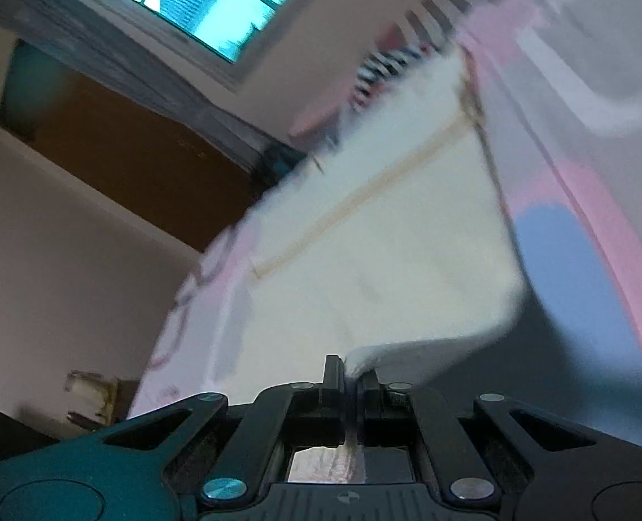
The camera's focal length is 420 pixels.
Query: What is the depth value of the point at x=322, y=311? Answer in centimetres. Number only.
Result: 44.6
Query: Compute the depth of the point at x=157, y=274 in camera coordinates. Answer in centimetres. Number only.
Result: 278.7
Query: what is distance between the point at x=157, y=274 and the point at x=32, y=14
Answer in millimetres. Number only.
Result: 1914
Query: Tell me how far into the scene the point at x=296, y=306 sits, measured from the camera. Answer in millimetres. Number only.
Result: 502
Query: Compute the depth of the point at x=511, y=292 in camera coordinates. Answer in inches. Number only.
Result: 10.4
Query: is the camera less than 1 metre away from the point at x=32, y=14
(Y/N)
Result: N
